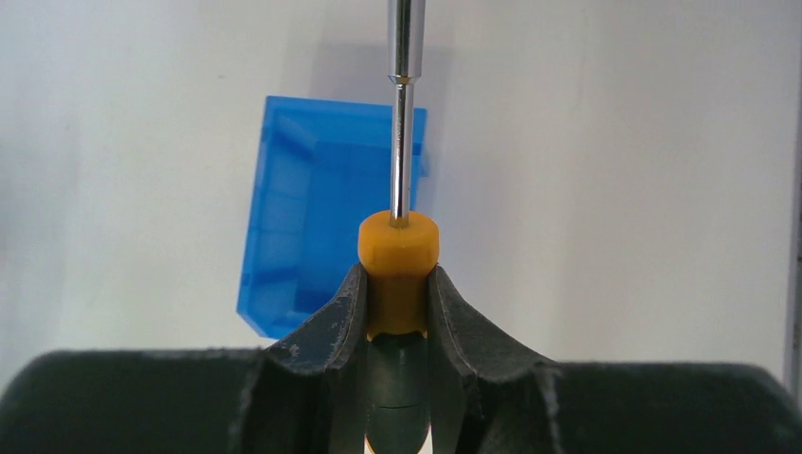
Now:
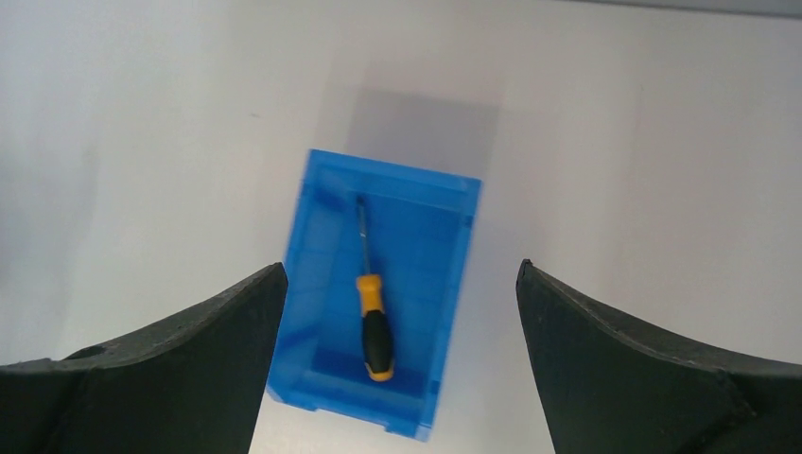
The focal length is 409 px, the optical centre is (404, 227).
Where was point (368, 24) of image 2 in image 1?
out of view
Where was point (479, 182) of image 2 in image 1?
[425, 112]
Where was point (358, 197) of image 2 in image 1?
[318, 142]
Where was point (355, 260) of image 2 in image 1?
[324, 205]
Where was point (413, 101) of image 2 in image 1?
[369, 51]
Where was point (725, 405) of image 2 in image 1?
on the gripper
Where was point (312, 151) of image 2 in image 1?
[268, 97]
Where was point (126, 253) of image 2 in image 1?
[112, 219]
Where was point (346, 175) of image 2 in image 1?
[304, 119]
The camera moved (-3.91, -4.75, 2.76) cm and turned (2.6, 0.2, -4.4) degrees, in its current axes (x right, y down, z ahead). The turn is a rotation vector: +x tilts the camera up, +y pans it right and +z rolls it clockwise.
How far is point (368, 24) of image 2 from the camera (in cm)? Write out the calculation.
Match in image 1: out of view, so can't triangulate
Depth by eye: about 48.1 cm
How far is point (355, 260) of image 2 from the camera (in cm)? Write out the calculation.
Match in image 1: (324, 205)
Lens distortion: small
Without the rotation = (324, 205) rotated by (-2.6, -0.2, 4.4) degrees = (324, 217)
Shift in y = 217 - 260 = -43 px
Pixels from centre = 217 - 227 = -10 px
Depth = (focal length * move down - pixels from centre * move ahead) / shift = (409 * (-4.75) - (-10) * 2.76) / (-43) = (-1942.75 - (-27.6)) / (-43) = -1915.15 / (-43) = 44.5 cm
